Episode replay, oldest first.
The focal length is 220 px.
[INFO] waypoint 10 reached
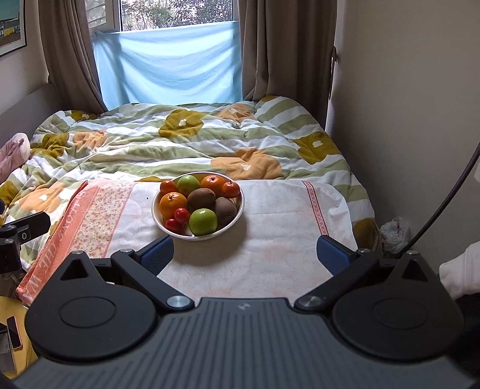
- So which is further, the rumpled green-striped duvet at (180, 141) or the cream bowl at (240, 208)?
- The rumpled green-striped duvet.
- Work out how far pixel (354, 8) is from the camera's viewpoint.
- 85.8 cm.
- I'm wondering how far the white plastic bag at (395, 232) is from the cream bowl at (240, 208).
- 69.7 cm.
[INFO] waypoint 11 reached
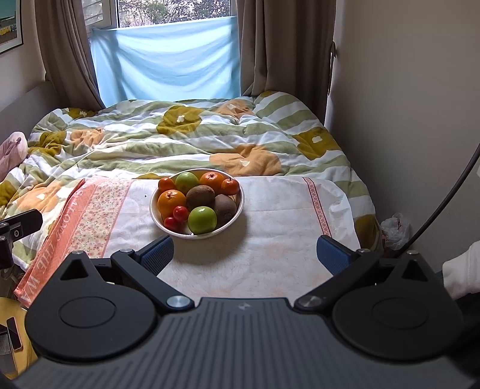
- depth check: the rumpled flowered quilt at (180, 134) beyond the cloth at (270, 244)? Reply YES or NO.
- YES.
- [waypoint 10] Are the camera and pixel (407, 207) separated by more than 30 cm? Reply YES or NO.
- YES.
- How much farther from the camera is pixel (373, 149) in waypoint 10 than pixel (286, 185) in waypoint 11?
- 44.3 cm.
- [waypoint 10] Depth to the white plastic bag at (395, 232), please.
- 73.8 cm.
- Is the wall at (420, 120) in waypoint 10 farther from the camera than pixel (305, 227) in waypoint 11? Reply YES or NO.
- YES.
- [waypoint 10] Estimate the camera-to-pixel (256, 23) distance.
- 106.5 cm.
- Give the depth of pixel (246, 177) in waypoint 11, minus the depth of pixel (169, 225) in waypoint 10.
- 15.1 cm.
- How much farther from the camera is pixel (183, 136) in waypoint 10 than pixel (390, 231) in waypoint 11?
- 31.7 cm.
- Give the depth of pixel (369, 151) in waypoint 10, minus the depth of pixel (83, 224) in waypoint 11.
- 58.7 cm.
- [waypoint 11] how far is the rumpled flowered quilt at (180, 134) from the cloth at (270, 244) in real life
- 79.8 cm.
